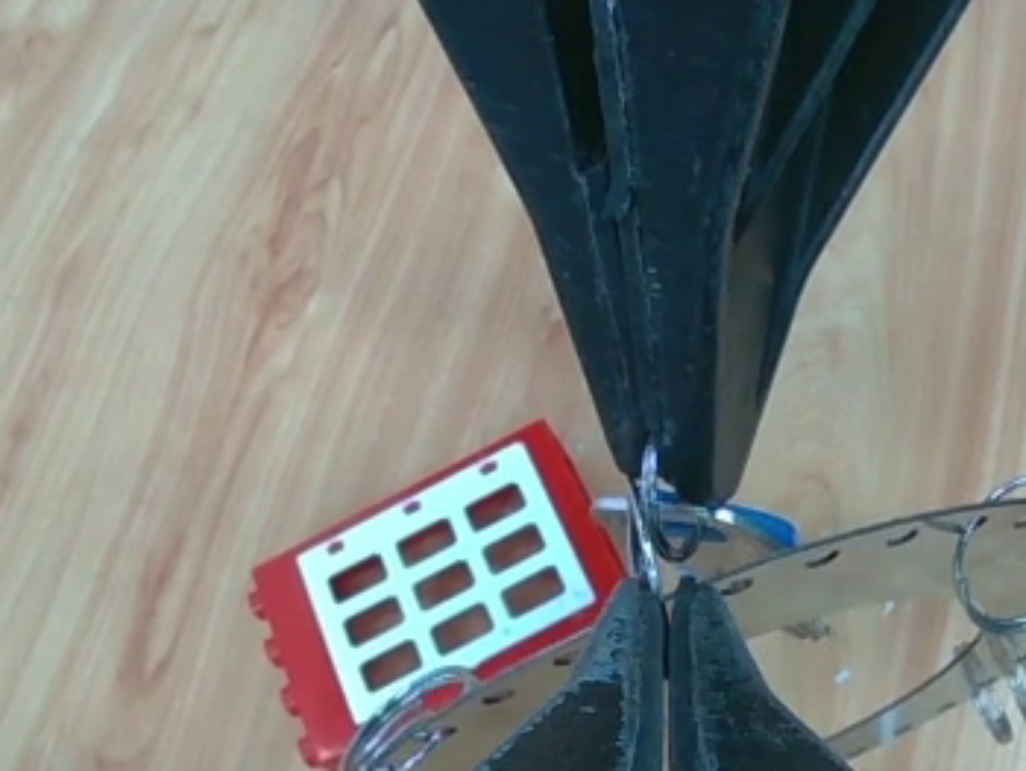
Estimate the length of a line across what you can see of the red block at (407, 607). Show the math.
True size ≈ 9.6 cm
Edge pixels: (283, 674), (591, 510)
Apparent size = sqrt((591 - 283)^2 + (674 - 510)^2) = 349 px
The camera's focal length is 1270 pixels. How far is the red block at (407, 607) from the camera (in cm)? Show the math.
Depth = focal length * true size / apparent size = 1270 * 9.6 / 349 = 34.9 cm
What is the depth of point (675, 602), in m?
0.138
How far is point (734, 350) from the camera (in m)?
0.133
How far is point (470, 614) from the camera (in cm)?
34.5
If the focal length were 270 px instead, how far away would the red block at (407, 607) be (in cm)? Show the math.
Depth = focal length * true size / apparent size = 270 * 9.6 / 349 = 7.4 cm
